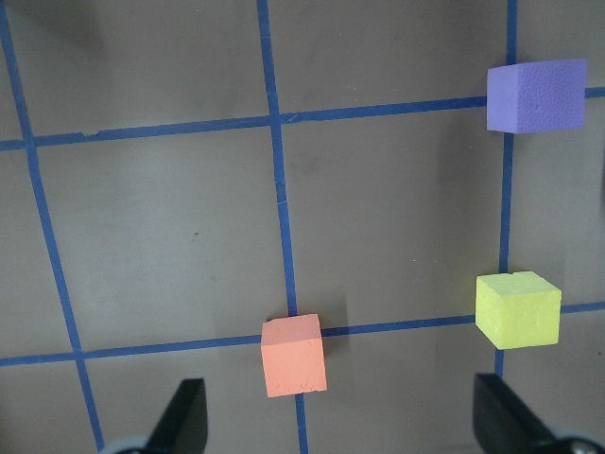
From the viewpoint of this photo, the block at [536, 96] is 38.2 centimetres away.
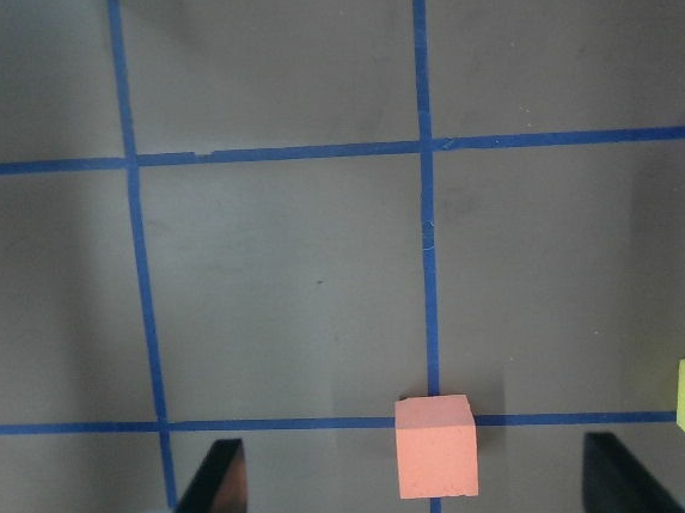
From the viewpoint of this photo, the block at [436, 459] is 43.1 centimetres away.
